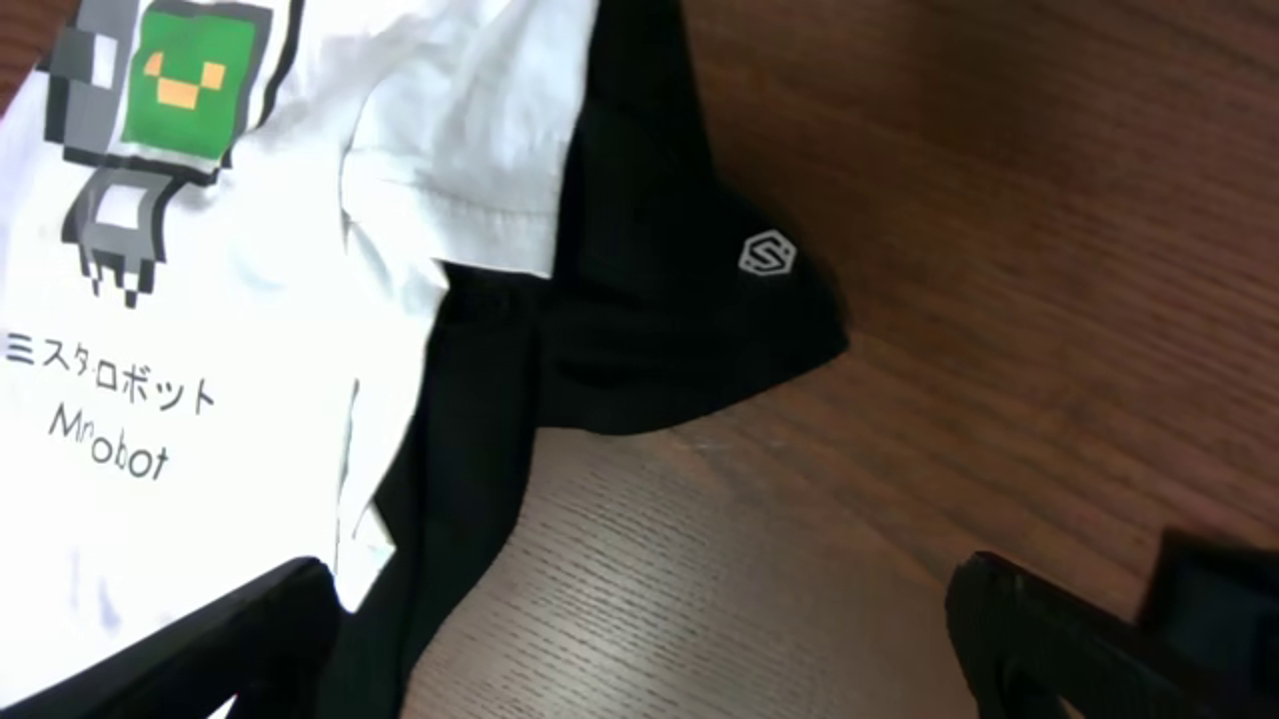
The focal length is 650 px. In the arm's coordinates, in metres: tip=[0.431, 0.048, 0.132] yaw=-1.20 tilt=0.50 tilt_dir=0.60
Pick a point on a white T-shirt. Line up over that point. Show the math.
White T-shirt: at (224, 286)
Going straight down, the gripper lands at: (690, 465)
Gap right in the image ≈ -0.163 m
Gap up in the image ≈ 0.062 m
Image right, in the arm's axes = (cos(yaw), sin(yaw)) = (cos(-1.20), sin(-1.20)) = (0.362, -0.932)
Image up, in the arm's axes = (-sin(yaw), cos(yaw)) = (0.932, 0.362)
Move = gap right × image right + gap up × image up = -0.163 × (0.362, -0.932) + 0.062 × (0.932, 0.362) = (-0.001, 0.174) m
New position = tip + move = (0.431, 0.048) + (-0.001, 0.174) = (0.430, 0.222) m
Distance to move = √((-0.001)² + 0.174²) = 0.174 m
Lined up before the move (within 0.02 m)? 0.174 ≥ 0.02, so no
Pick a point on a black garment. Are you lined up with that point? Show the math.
Black garment: at (624, 348)
Going straight down, the gripper lands at: (690, 465)
Gap right in the image ≈ -0.022 m
Gap up in the image ≈ 0.041 m
Image right, in the arm's axes = (cos(yaw), sin(yaw)) = (cos(-1.20), sin(-1.20)) = (0.362, -0.932)
Image up, in the arm's axes = (-sin(yaw), cos(yaw)) = (0.932, 0.362)
Move = gap right × image right + gap up × image up = -0.022 × (0.362, -0.932) + 0.041 × (0.932, 0.362) = (0.030, 0.035) m
New position = tip + move = (0.431, 0.048) + (0.030, 0.035) = (0.461, 0.083) m
Distance to move = √(0.030² + 0.035²) = 0.046 m
Lined up (within 0.02 m)? 0.046 ≥ 0.02, so no
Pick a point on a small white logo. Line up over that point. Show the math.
Small white logo: at (770, 252)
Going straight down, the gripper lands at: (690, 465)
Gap right in the image ≈ 0.027 m
Gap up in the image ≈ 0.073 m
Image right, in the arm's axes = (cos(yaw), sin(yaw)) = (cos(-1.20), sin(-1.20)) = (0.362, -0.932)
Image up, in the arm's axes = (-sin(yaw), cos(yaw)) = (0.932, 0.362)
Move = gap right × image right + gap up × image up = 0.027 × (0.362, -0.932) + 0.073 × (0.932, 0.362) = (0.078, 0.001) m
New position = tip + move = (0.431, 0.048) + (0.078, 0.001) = (0.509, 0.049) m
Distance to move = √(0.078² + 0.001²) = 0.078 m
Lined up before the move (within 0.02 m)? 0.078 ≥ 0.02, so no
